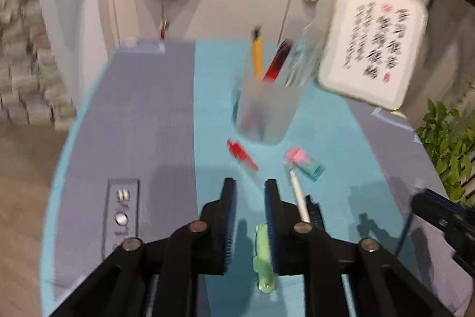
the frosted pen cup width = 0.06 meters.
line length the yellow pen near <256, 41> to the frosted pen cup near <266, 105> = 0.07 meters.
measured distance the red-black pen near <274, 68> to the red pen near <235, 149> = 0.10 meters.
